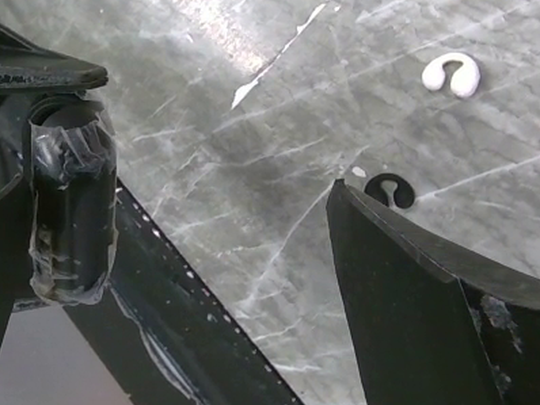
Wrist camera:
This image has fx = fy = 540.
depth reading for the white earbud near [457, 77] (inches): 10.8
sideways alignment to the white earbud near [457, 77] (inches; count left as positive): -5.5
